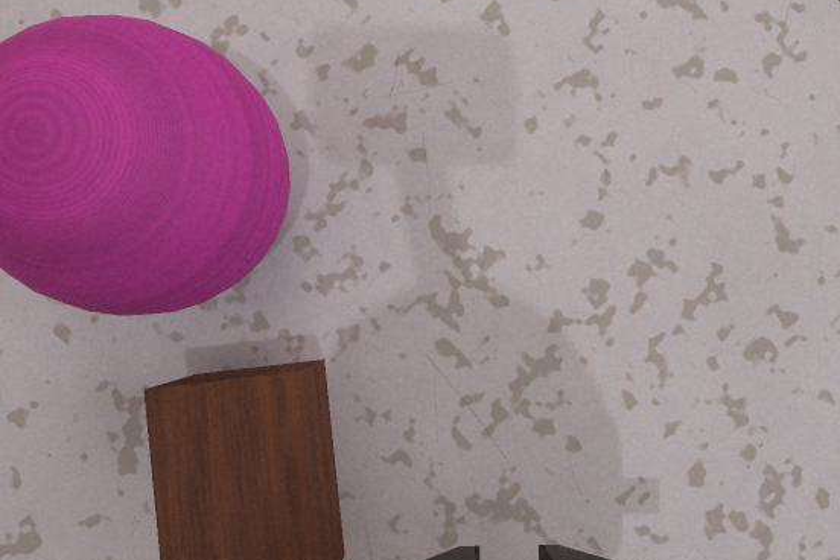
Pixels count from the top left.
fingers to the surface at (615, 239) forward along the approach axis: 1.3 cm
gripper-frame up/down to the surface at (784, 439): 2.8 cm up
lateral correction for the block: left
